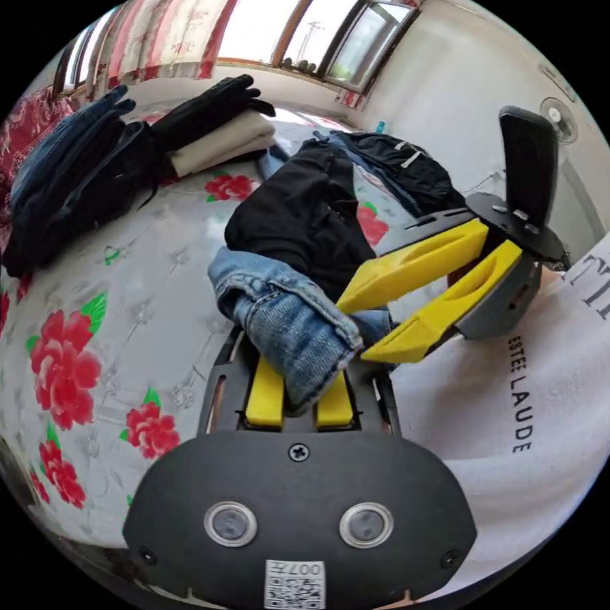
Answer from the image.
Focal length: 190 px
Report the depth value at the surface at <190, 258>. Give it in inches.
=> 10.8 inches
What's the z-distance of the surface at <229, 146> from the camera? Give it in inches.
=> 13.4 inches
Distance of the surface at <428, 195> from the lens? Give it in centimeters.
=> 56.4 centimeters
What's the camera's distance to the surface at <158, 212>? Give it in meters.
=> 0.292 meters
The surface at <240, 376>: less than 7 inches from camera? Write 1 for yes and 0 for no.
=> 1
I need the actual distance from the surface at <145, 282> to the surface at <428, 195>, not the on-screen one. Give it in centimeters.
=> 87.0 centimeters
